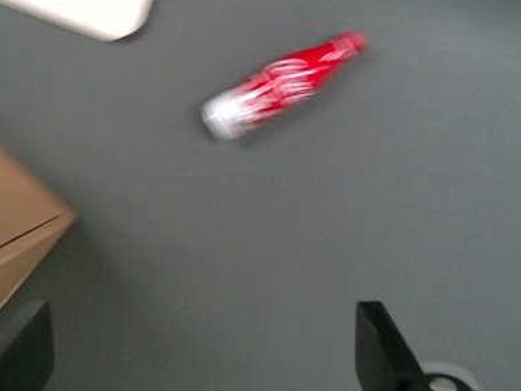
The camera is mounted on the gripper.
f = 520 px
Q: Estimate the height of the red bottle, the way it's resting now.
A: around 41 mm
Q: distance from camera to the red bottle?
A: around 577 mm
